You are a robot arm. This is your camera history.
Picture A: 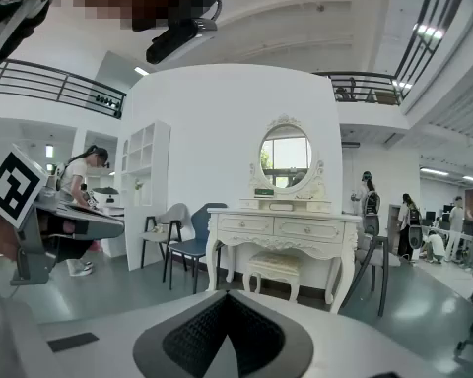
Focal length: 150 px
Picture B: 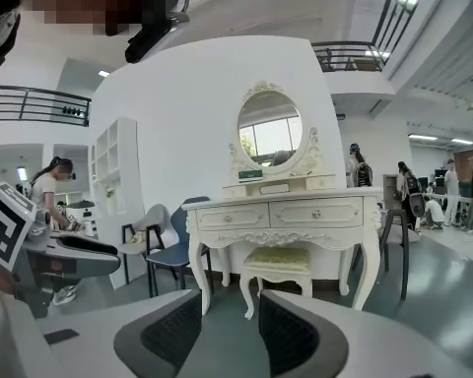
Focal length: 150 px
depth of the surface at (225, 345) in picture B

The z-distance from the camera to the surface at (225, 345) in picture B is 44.7 cm.

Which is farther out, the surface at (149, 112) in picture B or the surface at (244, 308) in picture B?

Comparing the surface at (149, 112) in picture B with the surface at (244, 308) in picture B, the object at greater depth is the surface at (149, 112) in picture B.

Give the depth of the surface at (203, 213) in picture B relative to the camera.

The surface at (203, 213) in picture B is at a depth of 60.6 cm.

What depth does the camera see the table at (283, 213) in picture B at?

The image puts the table at (283, 213) in picture B at a depth of 48.2 cm.

